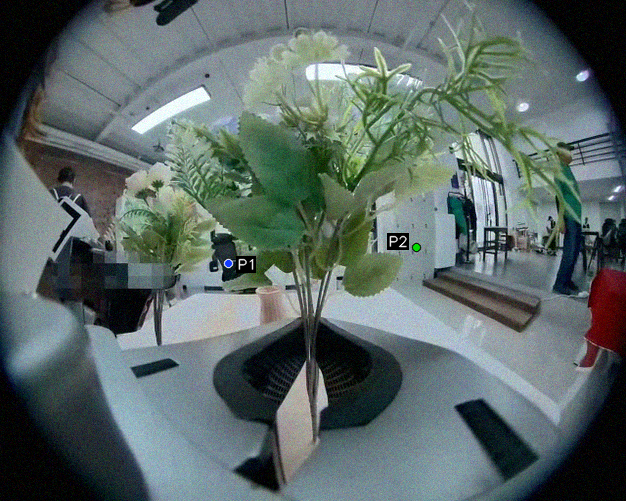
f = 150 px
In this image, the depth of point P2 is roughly 2.24 m.
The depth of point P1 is 2.11 m.
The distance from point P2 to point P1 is 3.11 m.
